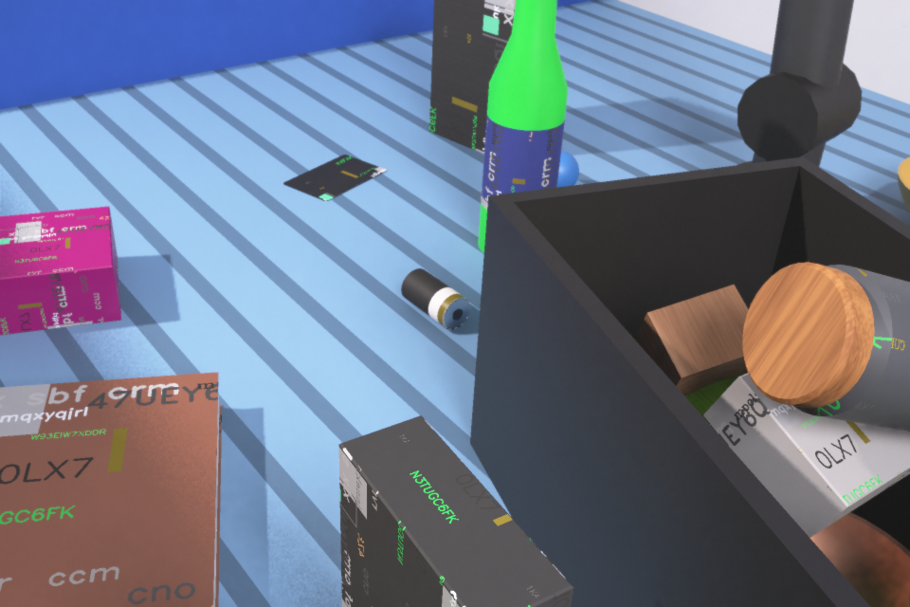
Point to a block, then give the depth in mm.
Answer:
(697,339), 473 mm

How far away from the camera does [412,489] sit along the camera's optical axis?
13.45 inches

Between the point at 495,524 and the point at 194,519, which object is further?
the point at 194,519

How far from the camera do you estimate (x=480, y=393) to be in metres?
0.58

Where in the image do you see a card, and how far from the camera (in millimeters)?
(335, 177), 910 millimeters

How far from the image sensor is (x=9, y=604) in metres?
0.46

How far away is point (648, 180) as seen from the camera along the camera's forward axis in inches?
21.30

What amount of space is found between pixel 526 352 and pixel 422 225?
0.36 meters

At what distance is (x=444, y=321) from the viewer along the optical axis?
2.296ft

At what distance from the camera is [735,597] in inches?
13.70

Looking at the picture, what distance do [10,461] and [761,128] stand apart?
0.62m

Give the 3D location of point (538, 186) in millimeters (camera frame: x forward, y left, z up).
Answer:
(761, -65, 91)

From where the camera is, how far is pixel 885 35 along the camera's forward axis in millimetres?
1148

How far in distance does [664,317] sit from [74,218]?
46.5 centimetres

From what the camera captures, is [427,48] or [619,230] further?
[427,48]

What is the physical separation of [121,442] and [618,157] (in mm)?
596

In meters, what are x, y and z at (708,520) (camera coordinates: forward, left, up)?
(0.357, -0.092, -0.079)

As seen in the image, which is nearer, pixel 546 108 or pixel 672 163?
pixel 546 108

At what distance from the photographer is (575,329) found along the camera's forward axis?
439mm
